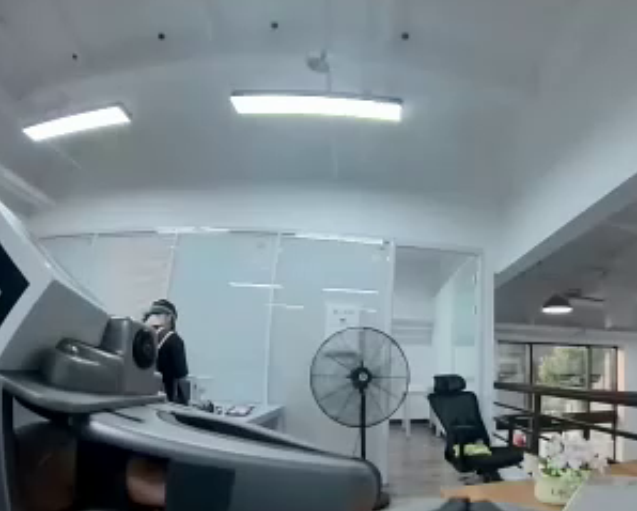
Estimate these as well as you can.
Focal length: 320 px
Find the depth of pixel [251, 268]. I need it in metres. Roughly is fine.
3.5 m
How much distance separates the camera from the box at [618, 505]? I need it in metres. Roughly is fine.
0.3 m
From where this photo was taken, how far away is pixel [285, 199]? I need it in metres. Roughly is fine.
3.7 m
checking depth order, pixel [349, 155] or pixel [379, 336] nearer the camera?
pixel [379, 336]
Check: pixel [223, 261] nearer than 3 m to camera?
nope
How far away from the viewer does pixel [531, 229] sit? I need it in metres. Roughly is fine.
2.4 m
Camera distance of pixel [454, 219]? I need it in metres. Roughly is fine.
3.3 m
